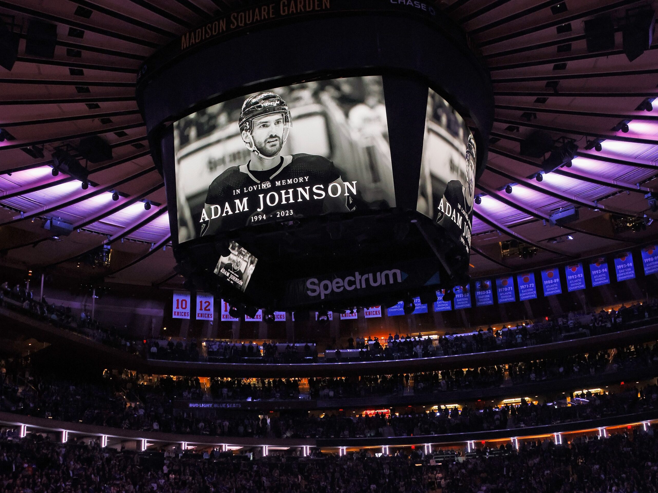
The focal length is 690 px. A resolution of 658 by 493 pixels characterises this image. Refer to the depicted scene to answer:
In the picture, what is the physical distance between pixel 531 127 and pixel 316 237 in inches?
327

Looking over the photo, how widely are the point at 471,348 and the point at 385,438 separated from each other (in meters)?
7.91

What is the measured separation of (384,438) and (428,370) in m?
7.03

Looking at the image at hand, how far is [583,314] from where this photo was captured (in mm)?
44406

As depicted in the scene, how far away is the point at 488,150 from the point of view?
23.2 meters

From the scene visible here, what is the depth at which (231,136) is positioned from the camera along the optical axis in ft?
52.8

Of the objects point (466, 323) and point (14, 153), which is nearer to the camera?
point (14, 153)

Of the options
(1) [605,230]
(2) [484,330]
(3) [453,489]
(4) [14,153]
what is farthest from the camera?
(2) [484,330]

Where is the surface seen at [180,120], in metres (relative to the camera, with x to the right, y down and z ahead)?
(-3.72, -3.16, 17.16)

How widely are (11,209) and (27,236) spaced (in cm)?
584

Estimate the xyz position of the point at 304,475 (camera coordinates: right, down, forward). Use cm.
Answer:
(-118, 1115, 3341)

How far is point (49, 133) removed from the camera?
21.3 m

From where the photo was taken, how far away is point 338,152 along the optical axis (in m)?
15.4

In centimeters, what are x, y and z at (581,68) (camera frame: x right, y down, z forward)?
(698, -493, 1902)

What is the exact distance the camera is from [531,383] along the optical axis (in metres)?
41.1

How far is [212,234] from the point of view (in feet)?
52.2

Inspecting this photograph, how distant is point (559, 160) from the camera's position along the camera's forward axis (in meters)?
22.3

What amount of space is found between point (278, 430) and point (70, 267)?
1519 centimetres

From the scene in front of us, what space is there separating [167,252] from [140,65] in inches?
764

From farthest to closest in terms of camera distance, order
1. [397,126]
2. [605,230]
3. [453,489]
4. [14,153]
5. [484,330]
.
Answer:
[484,330]
[605,230]
[453,489]
[14,153]
[397,126]

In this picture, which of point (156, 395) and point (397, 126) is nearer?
point (397, 126)

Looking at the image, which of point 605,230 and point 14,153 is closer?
point 14,153

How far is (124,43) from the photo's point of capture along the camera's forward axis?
56.7ft
